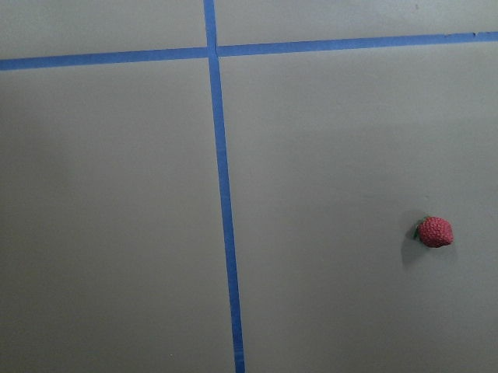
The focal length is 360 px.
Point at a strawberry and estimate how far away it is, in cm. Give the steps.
Pixel: (434, 232)
Endpoints: (428, 246), (442, 218)
Apparent size = √((442 - 428)² + (246 - 218)²) = 31 px
True size ≈ 3.0 cm
Distance from the camera = focal length × true size / apparent size = 360 × 3.0 / 31 = 34.8 cm
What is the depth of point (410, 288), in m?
0.378
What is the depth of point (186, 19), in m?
0.340
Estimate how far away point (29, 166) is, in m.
0.337
